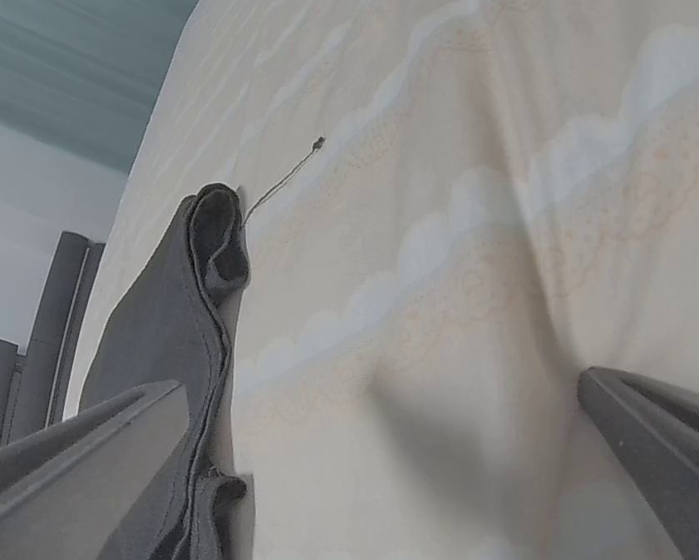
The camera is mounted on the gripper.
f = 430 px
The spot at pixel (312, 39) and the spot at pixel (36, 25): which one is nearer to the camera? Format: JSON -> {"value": "spot at pixel (312, 39)"}
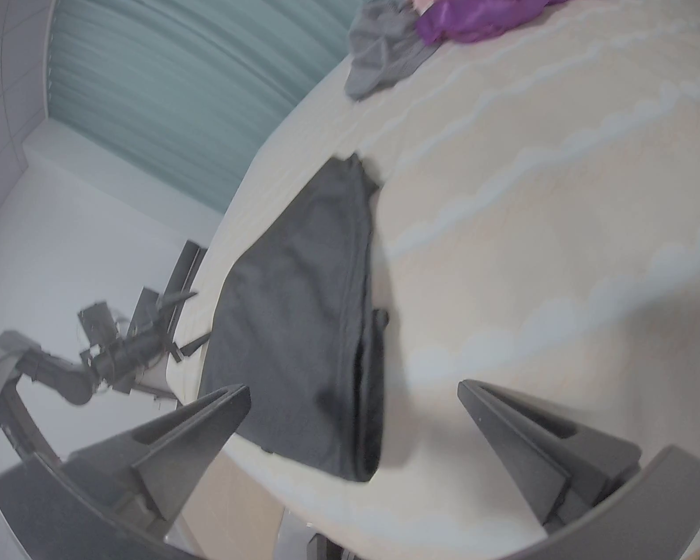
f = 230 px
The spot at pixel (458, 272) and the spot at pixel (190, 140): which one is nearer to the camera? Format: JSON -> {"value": "spot at pixel (458, 272)"}
